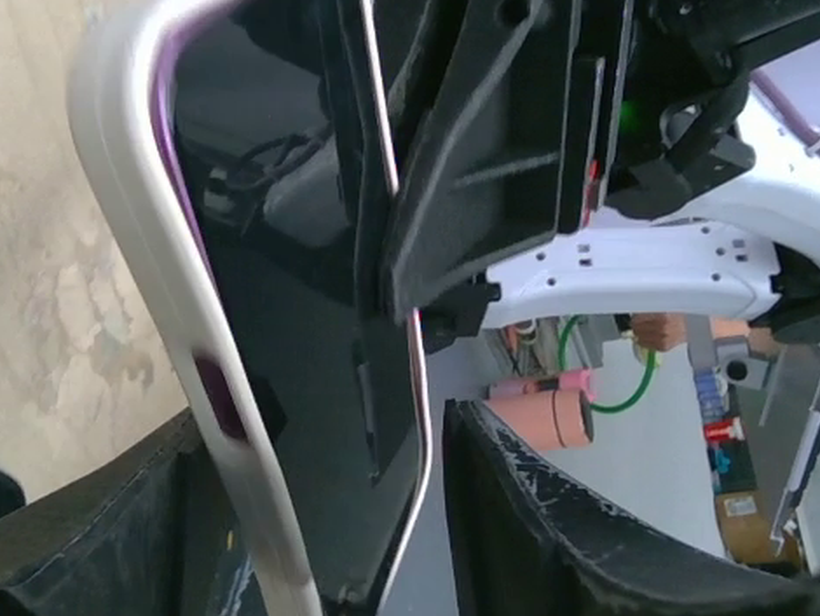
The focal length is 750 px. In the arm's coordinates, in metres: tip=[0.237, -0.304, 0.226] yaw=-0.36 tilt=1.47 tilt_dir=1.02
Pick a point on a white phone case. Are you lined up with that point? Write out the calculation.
White phone case: pixel (112, 86)
Going straight down, the gripper lands at: (338, 416)
Error right in the image ≈ -0.080 m
Error up in the image ≈ 0.009 m
Image right, in the arm's axes = (cos(yaw), sin(yaw)) = (cos(-0.36), sin(-0.36)) = (0.936, -0.352)
Image up, in the arm's axes = (-sin(yaw), cos(yaw)) = (0.352, 0.936)
Move = error right × image right + error up × image up = -0.080 × (0.936, -0.352) + 0.009 × (0.352, 0.936) = (-0.072, 0.037) m
Goal = tip + move = (0.237, -0.304) + (-0.072, 0.037) = (0.165, -0.267) m
Distance to move = √((-0.072)² + 0.037²) = 0.081 m
Lined up (within 0.02 m)? 0.081 ≥ 0.02, so no
